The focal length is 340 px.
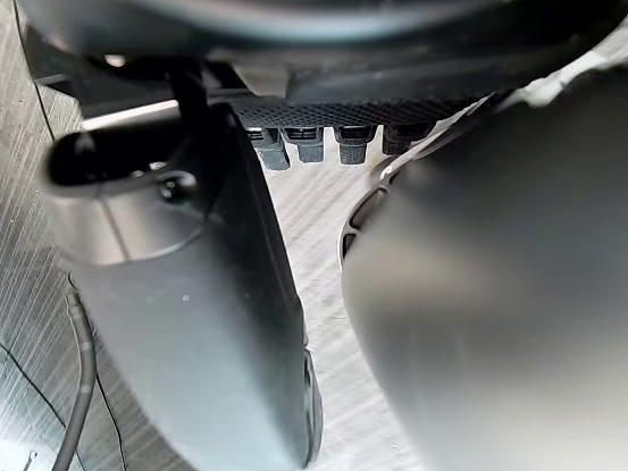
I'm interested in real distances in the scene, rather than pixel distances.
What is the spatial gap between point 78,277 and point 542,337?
11.3 centimetres

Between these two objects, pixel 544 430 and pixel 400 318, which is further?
pixel 400 318

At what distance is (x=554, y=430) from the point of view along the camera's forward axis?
0.302 feet

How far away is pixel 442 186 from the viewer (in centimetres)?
15.0

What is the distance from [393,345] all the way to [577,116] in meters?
0.111

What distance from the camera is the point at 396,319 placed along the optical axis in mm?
137

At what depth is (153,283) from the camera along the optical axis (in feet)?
0.164

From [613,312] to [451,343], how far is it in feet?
0.152

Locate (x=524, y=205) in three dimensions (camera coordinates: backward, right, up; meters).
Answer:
(-0.118, 0.075, 0.010)

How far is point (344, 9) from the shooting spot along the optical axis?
4.9cm

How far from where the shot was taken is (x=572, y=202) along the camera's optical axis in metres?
0.109

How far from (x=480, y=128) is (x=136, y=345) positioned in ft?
0.526

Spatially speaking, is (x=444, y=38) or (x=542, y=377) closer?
(x=444, y=38)

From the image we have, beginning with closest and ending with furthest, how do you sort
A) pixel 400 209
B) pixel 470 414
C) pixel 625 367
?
pixel 625 367, pixel 470 414, pixel 400 209

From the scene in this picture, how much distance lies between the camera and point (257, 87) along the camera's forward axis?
0.227 ft

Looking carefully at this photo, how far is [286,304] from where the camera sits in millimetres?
71

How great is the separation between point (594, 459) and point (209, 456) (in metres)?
0.097

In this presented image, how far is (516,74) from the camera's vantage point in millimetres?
61

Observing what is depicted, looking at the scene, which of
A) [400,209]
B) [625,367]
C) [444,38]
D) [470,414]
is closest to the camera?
[444,38]

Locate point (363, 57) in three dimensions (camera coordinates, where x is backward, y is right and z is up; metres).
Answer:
(-0.056, 0.008, 0.029)

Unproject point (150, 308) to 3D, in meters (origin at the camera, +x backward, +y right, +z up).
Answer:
(-0.052, -0.024, -0.011)

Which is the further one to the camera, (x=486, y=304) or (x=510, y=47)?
(x=486, y=304)

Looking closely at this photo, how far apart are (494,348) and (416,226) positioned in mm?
57
